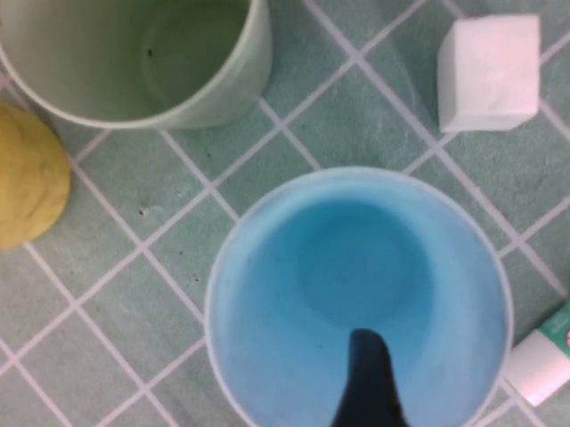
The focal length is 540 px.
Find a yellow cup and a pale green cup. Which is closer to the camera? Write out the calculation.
Yellow cup: at (27, 173), depth ≈ 19.5 cm
Pale green cup: at (134, 53), depth ≈ 23.1 cm
Depths: 19.5 < 23.1
Closer: yellow cup
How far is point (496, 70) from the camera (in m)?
0.183
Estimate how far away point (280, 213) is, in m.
0.164
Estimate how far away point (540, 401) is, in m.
0.201
